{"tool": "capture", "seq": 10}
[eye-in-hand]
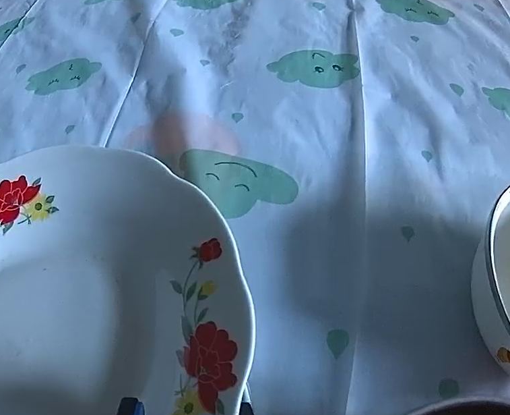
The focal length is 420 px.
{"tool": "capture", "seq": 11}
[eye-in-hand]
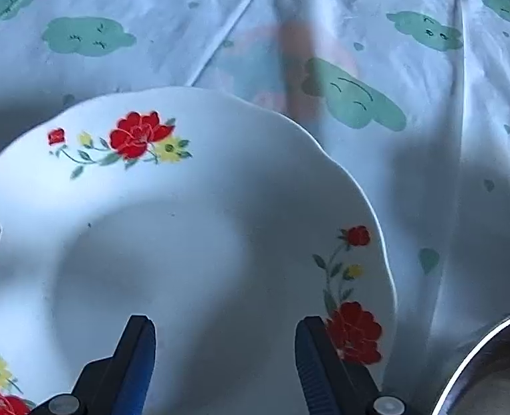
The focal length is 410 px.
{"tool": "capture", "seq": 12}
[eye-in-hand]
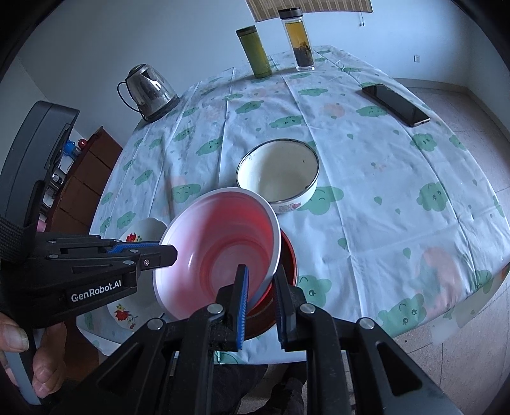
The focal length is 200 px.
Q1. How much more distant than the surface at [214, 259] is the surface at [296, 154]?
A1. The surface at [296, 154] is more remote from the camera than the surface at [214, 259] by 7.6 cm.

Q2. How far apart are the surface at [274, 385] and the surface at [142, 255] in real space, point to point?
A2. As the crow flies, the surface at [274, 385] to the surface at [142, 255] is 100.2 cm.

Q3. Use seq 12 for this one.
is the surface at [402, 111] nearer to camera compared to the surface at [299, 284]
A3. no

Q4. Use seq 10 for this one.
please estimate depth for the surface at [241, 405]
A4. The surface at [241, 405] appears at a camera distance of 10.7 cm.

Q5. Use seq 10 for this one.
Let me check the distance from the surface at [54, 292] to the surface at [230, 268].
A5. Between the surface at [54, 292] and the surface at [230, 268], the distance is 8.0 cm.

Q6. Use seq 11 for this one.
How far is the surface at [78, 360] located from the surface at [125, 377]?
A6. The actual distance between the surface at [78, 360] and the surface at [125, 377] is close to 8.6 cm.

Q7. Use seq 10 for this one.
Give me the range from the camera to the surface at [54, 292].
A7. The range from the camera to the surface at [54, 292] is 15.4 cm.

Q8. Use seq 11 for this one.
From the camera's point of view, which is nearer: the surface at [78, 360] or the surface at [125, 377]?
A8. Of the two, the surface at [78, 360] and the surface at [125, 377], the one nearest the camera is the surface at [125, 377].

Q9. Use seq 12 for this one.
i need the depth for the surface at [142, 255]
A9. The distance from the camera to the surface at [142, 255] comes out to 12.3 cm.

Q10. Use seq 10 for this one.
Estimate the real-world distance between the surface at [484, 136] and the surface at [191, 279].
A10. The 3D distance between the surface at [484, 136] and the surface at [191, 279] comes to 22.7 cm.

